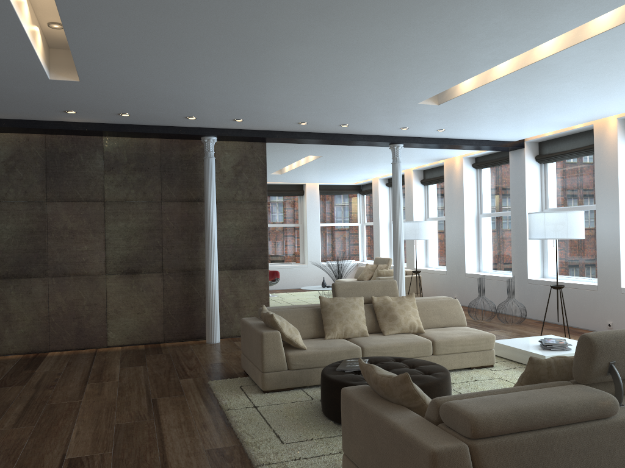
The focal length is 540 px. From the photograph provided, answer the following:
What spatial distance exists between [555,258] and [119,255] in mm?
6863

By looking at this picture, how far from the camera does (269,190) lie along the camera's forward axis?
15394 millimetres

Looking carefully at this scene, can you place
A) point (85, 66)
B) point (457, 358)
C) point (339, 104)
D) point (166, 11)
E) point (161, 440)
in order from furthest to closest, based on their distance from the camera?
point (339, 104), point (457, 358), point (85, 66), point (161, 440), point (166, 11)

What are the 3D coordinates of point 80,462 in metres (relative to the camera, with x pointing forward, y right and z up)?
(3.57, -1.53, -1.51)

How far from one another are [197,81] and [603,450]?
4.48 metres

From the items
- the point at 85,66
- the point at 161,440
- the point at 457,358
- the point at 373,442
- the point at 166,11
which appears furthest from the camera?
the point at 457,358

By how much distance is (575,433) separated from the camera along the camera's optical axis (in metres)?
2.40

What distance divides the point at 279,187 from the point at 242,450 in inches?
478

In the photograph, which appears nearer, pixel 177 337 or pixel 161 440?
pixel 161 440

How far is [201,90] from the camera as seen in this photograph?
5588 millimetres

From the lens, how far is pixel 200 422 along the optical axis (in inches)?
169

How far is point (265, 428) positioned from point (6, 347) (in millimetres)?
4653

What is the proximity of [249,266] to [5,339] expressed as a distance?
3337mm

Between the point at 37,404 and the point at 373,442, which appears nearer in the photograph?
the point at 373,442

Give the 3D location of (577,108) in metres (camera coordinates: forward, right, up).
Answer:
(6.75, 3.30, 1.57)

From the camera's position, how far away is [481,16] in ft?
12.6

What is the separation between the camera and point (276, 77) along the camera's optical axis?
518cm

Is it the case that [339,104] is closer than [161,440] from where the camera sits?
No

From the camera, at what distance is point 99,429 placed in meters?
4.19

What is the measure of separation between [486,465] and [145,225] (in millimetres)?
6243

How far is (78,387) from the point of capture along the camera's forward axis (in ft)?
17.8

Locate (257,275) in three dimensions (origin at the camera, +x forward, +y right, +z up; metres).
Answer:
(8.09, -0.82, -0.62)

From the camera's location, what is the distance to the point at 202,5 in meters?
3.56
